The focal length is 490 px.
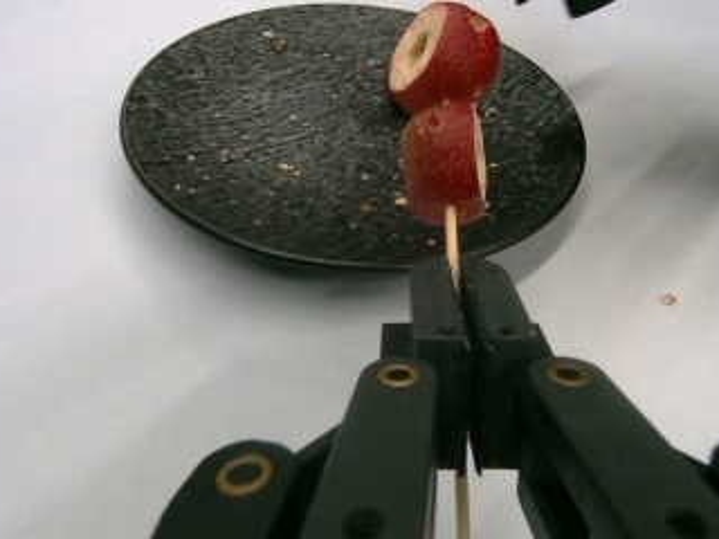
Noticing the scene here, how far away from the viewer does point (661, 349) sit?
17.3cm

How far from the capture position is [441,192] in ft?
0.309

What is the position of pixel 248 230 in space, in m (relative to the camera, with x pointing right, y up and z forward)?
(-0.039, 0.014, 0.176)

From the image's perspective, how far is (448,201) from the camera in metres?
0.095

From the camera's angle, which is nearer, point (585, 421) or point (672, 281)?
point (585, 421)

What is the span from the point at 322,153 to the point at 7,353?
0.450ft

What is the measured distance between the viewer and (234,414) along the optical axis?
0.508 feet

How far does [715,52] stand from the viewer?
33.7 cm

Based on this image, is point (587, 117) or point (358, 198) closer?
point (358, 198)

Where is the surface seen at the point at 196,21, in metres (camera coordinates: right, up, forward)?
(-0.104, 0.159, 0.322)

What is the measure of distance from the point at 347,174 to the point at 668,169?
0.565 ft

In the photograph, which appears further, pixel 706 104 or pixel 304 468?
pixel 706 104

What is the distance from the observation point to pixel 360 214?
19.5 centimetres

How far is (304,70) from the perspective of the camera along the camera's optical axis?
0.874ft

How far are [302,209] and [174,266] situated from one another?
0.053 metres

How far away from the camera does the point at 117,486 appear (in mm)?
141

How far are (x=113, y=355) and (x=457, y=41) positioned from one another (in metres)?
0.142

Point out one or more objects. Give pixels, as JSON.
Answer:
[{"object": "thin wooden skewer", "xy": [450, 239]}]
